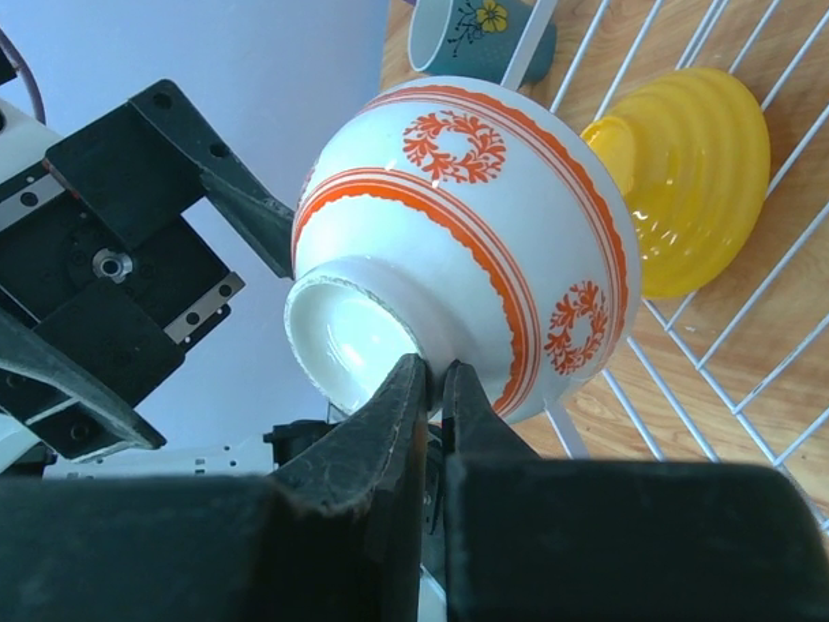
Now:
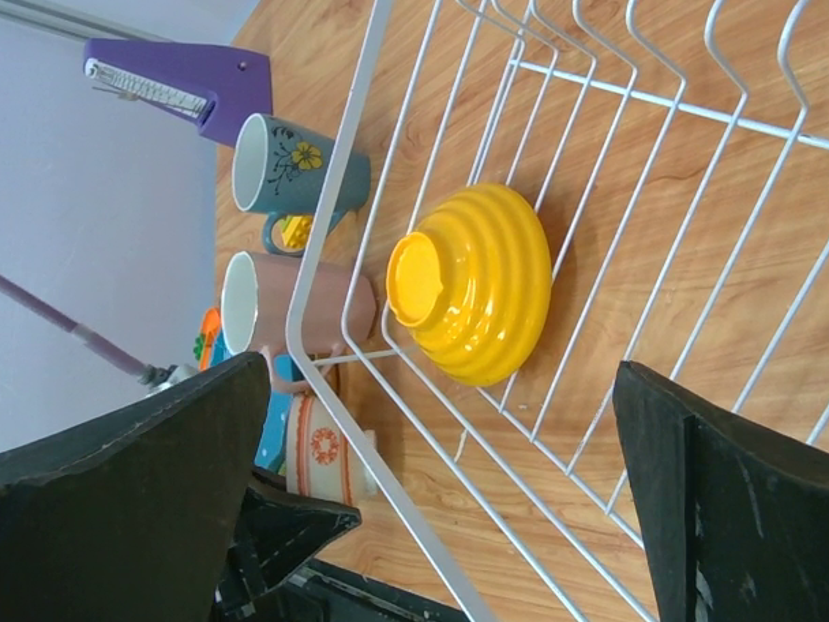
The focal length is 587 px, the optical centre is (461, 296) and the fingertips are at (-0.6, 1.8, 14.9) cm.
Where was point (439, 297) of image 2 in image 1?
[628, 194]
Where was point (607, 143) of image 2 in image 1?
out of view
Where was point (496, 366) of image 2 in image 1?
[674, 282]
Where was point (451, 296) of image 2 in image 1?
[641, 197]
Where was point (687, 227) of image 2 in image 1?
out of view
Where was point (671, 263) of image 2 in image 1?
out of view
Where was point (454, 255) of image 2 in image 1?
[654, 149]
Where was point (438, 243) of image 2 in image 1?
[636, 132]
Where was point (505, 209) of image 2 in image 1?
[723, 102]
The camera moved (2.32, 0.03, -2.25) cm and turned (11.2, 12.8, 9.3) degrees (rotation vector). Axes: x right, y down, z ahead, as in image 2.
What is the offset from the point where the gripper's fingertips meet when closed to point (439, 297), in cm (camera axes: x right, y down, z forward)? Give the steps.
Same point in image 1: (628, 194)
Lens distortion: small
Without the rotation = (628, 194) rotated by (-11.2, -12.8, -9.3) degrees = (483, 297)
Parallax in x = 483 - 439 = 44 px
Pixels from centre = 483 - 461 = 22 px
Depth = (focal length × move right - pixels from centre × move ahead) / parallax = (587 × 2.32 - 22 × (-2.25)) / 44 = (1361.84 - (-49.5)) / 44 = 1411.34 / 44 = 32.1 cm
Right of the camera = (x - centre x) × depth / focal length = (439 - 461) × 32.1 / 587 = -1.2 cm
Down from the camera = (y - centre y) × depth / focal length = (297 - 296) × 32.1 / 587 = 0.1 cm
From the fingertips = (right, down, depth) - fingertips = (-1.2, 0.1, 32.1) - (-0.6, 1.8, 14.9) = (-0.6, -1.7, 17.2) cm
Between the fingers? no
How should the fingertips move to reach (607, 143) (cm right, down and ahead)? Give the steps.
Same point in image 1: out of view, so can't triangulate
Depth by eye ≈ 33.1 cm
Right of the camera = (x - centre x) × depth / focal length = (607 - 461) × 33.1 / 587 = 8.2 cm
Down from the camera = (y - centre y) × depth / focal length = (143 - 296) × 33.1 / 587 = -8.6 cm
From the fingertips = (right, down, depth) - fingertips = (8.2, -8.6, 33.1) - (-0.6, 1.8, 14.9) = (8.8, -10.4, 18.2) cm
Between the fingers? no
